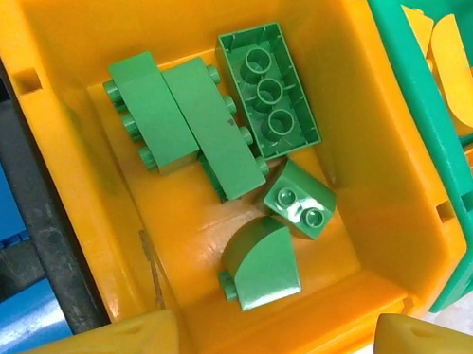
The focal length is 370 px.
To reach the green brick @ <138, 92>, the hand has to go left.
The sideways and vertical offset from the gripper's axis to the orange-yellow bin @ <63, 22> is 7 centimeters to the left and 7 centimeters up.
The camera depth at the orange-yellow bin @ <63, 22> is 12 centimeters.
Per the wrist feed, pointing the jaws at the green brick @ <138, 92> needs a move up.
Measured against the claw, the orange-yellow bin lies left.
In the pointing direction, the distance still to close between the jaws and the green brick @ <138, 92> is 9 centimeters.
